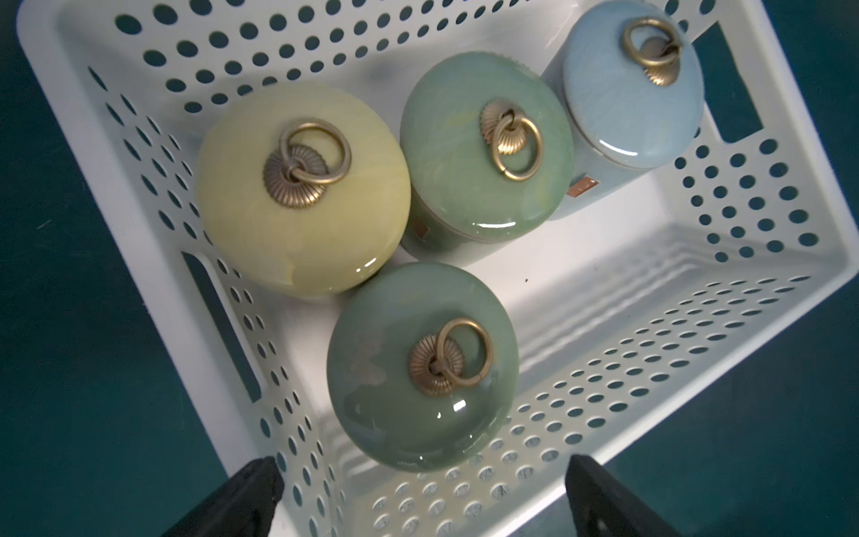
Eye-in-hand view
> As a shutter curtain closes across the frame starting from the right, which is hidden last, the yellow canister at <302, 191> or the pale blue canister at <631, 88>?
the yellow canister
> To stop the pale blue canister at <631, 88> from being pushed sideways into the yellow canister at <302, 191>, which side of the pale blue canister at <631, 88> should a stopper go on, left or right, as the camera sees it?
left
